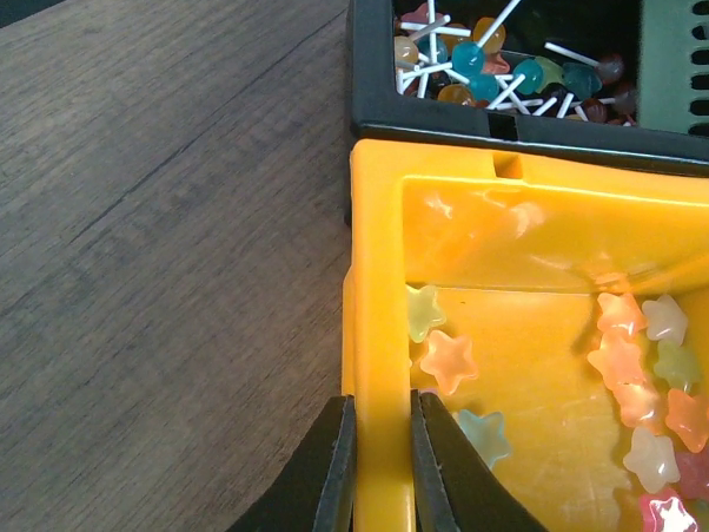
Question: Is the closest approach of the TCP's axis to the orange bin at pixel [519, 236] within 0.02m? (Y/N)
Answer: N

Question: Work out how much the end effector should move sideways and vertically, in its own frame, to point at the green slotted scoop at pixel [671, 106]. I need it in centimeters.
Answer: It's 11cm right and 5cm up.

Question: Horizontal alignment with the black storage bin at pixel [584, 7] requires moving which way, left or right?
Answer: Should be right.

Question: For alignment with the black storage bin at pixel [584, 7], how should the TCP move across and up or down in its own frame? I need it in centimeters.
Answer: Move the gripper 9cm right and 8cm up.

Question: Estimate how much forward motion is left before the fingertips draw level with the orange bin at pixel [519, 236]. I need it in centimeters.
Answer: Roughly 5cm ahead of the tips.

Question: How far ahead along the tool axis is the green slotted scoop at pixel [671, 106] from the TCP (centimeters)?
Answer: That'd be 10cm.

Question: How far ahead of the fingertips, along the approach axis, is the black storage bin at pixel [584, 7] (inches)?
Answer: 6in forward.

